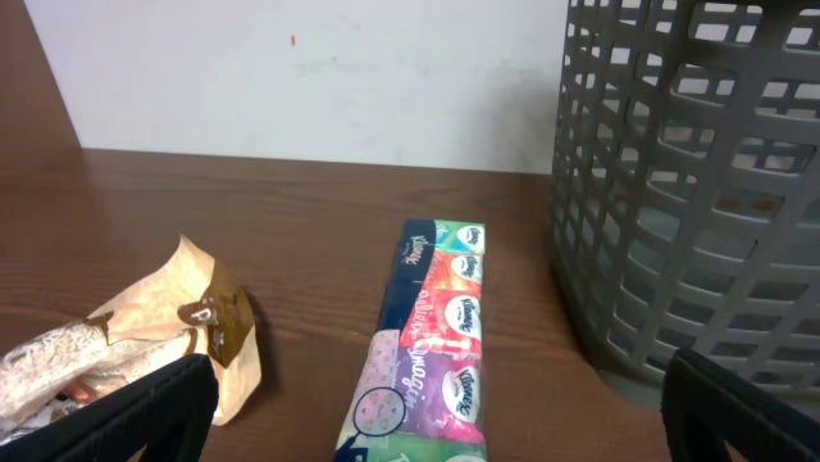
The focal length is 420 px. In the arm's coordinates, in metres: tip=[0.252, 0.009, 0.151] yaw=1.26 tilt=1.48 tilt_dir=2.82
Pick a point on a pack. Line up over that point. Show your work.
Pack: pixel (429, 340)
Where the gripper would land: below the image
Error right in the image ~ 0.014 m
Error up in the image ~ 0.114 m
Image right, in the arm's axes = (cos(yaw), sin(yaw)) = (cos(1.26), sin(1.26)) = (0.306, 0.952)
Image up, in the arm's axes = (-sin(yaw), cos(yaw)) = (-0.952, 0.306)
Move = error right * image right + error up * image up = 0.014 * (0.306, 0.952) + 0.114 * (-0.952, 0.306) = (-0.104, 0.048) m
Goal = tip + move = (0.252, 0.009) + (-0.104, 0.048) = (0.148, 0.057) m
Distance to move = sqrt((-0.104)**2 + 0.048**2) = 0.115 m
Already lined up (within 0.02 m)? 0.115 >= 0.02, so no
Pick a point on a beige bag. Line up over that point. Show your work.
Beige bag: pixel (168, 340)
Where the gripper would land: below the image
Error right in the image ~ -0.157 m
Error up in the image ~ 0.133 m
Image right, in the arm's axes = (cos(yaw), sin(yaw)) = (cos(1.26), sin(1.26)) = (0.306, 0.952)
Image up, in the arm's axes = (-sin(yaw), cos(yaw)) = (-0.952, 0.306)
Move = error right * image right + error up * image up = -0.157 * (0.306, 0.952) + 0.133 * (-0.952, 0.306) = (-0.175, -0.109) m
Goal = tip + move = (0.252, 0.009) + (-0.175, -0.109) = (0.077, -0.100) m
Distance to move = sqrt((-0.175)**2 + (-0.109)**2) = 0.206 m
Already lined up (within 0.02 m)? 0.206 >= 0.02, so no
